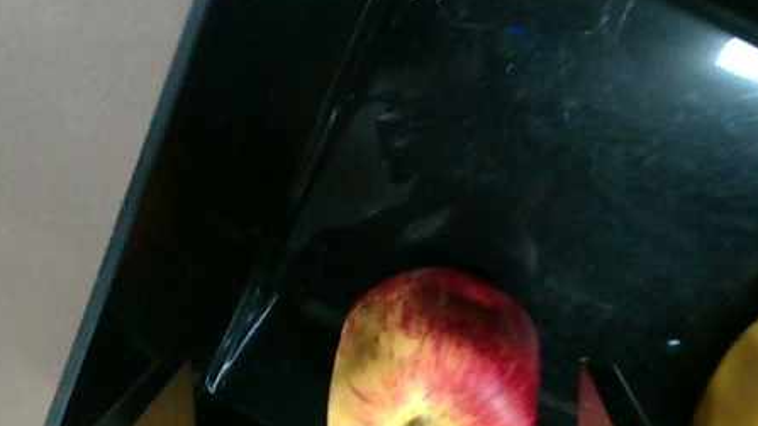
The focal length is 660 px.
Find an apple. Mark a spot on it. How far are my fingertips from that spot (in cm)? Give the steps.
Where the fingertips would meet: pixel (386, 398), depth ≈ 16.4 cm
Apple: pixel (434, 372), depth ≈ 18.3 cm
Forward = object depth − fingertip depth = 18.3 − 16.4 = 1.9 cm
Right of the fingertips ≈ 1.2 cm
Down from the fingertips ≈ 0.0 cm
Straight-line distance = √(forward² + right² + down²) = √(1.9² + 1.2² + 0.0²) = 2.2 cm
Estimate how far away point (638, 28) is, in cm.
21.2
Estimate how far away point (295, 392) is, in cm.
26.5
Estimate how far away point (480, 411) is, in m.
0.183
